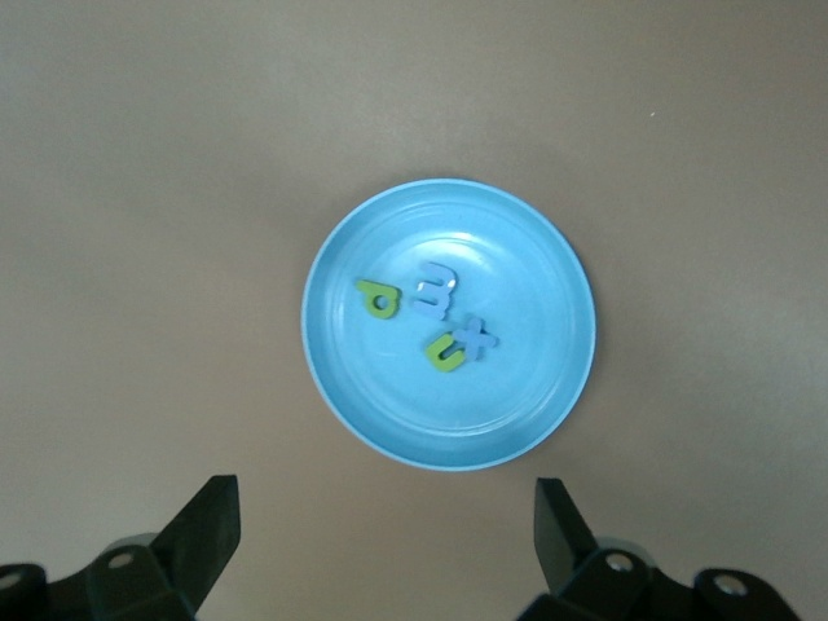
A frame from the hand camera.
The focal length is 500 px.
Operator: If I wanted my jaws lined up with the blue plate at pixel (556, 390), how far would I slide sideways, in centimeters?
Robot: Right by 10.3 centimeters
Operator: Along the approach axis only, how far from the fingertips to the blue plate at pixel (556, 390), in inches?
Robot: 6.8 inches
